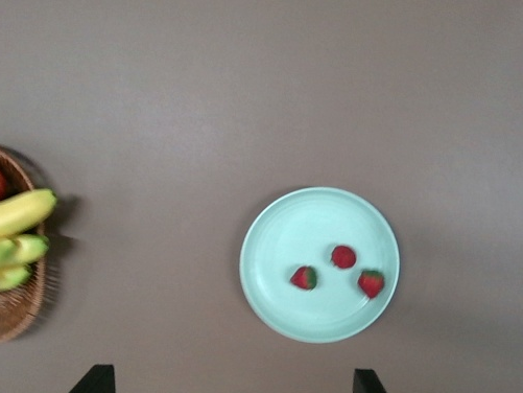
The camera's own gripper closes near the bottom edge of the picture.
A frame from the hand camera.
Distance from the fingertips to the mint-green plate at (296, 231): 37.3 cm.
To bring the tool in line with the strawberry at (372, 280), nudge it right.
Projected onto the approach axis, the distance from the fingertips to the strawberry at (372, 280) comes to 32.8 cm.
